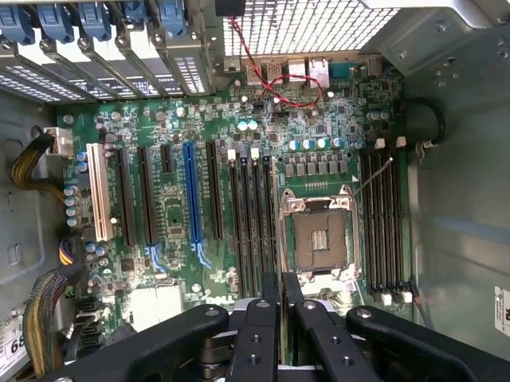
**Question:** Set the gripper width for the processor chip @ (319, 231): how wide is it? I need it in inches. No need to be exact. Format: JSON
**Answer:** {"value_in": 2}

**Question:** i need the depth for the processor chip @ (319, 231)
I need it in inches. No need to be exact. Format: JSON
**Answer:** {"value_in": 12}

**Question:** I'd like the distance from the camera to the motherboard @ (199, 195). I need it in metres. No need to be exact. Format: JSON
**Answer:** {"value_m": 0.29}

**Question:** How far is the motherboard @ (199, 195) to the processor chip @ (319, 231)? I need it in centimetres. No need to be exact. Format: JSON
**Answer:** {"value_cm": 12}

